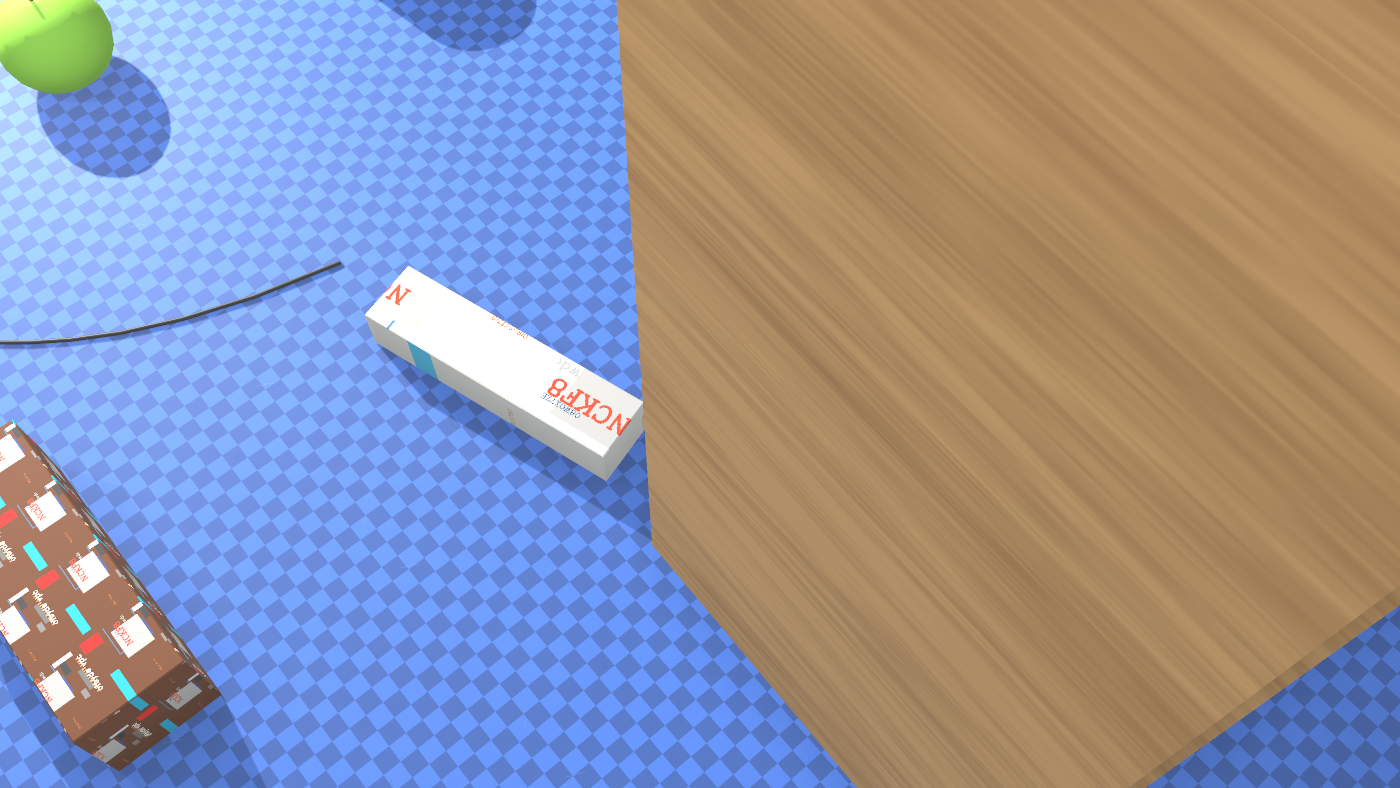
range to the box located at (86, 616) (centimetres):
77.3
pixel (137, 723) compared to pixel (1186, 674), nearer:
pixel (1186, 674)
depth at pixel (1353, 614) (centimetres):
31.3
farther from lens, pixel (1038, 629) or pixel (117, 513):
pixel (117, 513)
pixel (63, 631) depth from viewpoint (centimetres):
76.8
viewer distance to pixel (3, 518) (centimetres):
80.0
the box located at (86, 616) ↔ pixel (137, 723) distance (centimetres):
6.8
